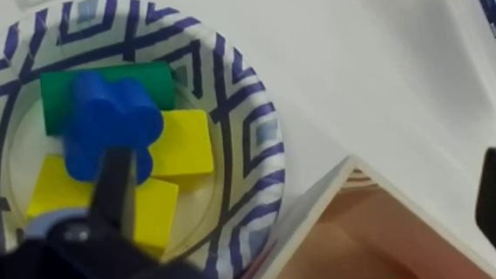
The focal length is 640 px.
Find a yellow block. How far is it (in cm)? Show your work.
Position in the image: (183, 147)
Endpoints: (176, 110), (184, 180)
Span in pixels = sqrt((184 - 176)^2 + (180 - 110)^2) = 70 px
Real span ≈ 3.2 cm
Depth = focal length * real span / span in pixels = 640 * 3.2 / 70 = 29.3 cm
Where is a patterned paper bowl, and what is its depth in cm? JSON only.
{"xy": [94, 31], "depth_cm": 30.4}
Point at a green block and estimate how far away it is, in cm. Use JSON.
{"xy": [152, 73], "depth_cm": 30.4}
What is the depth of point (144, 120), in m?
0.256
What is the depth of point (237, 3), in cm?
36.5
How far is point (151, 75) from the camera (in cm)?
30.4
